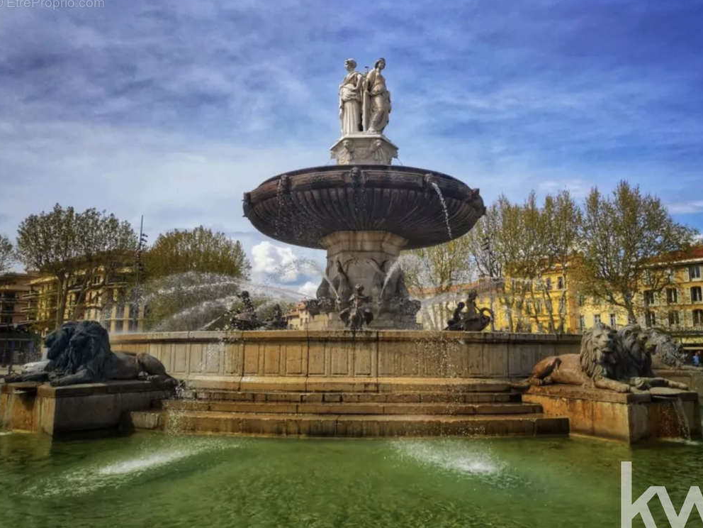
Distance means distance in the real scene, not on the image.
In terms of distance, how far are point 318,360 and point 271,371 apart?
2.51 ft

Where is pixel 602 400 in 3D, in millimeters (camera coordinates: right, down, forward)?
(3195, 1739, 7170)

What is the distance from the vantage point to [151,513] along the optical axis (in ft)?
13.9

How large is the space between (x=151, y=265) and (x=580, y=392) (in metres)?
29.5

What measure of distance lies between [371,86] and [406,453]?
10.9 m

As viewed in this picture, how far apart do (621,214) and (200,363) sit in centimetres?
2578

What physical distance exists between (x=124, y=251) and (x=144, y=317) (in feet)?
15.4

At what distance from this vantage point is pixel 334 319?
12123 mm

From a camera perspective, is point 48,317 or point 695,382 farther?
point 48,317

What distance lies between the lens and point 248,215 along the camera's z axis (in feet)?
43.3

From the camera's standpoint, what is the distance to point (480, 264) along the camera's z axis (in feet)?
100

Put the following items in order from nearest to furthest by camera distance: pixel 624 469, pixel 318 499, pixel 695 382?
pixel 318 499 → pixel 624 469 → pixel 695 382

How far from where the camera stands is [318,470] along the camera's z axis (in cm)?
546

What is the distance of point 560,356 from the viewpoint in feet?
28.5

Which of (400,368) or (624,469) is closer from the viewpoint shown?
(624,469)

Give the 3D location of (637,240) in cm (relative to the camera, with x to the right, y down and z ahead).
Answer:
(1459, -121, 2862)

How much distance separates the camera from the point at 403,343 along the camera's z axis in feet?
29.1

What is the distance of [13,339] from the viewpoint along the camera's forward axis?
4035 cm

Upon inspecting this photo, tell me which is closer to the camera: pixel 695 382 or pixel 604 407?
pixel 604 407

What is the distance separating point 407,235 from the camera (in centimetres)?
1376

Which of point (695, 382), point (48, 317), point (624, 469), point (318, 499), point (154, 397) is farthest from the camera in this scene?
point (48, 317)

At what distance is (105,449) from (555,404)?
579 cm

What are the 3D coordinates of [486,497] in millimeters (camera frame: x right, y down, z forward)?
(1107, 1907, 4628)
